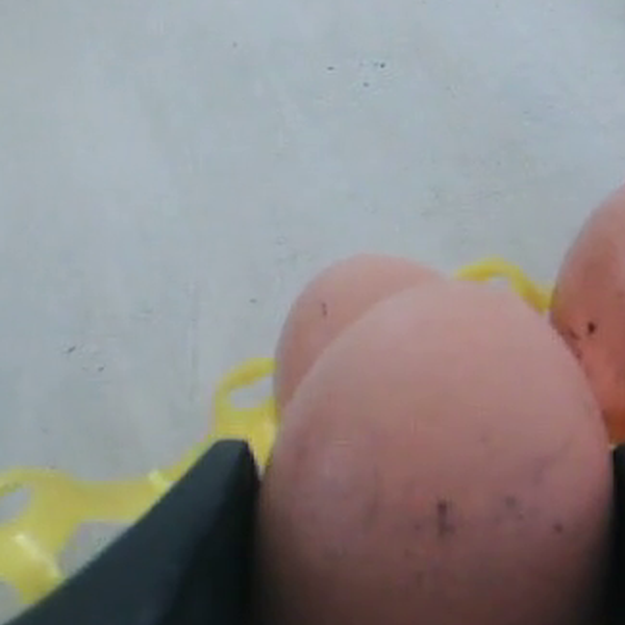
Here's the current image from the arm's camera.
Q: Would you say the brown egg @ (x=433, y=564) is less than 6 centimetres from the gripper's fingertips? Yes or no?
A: yes
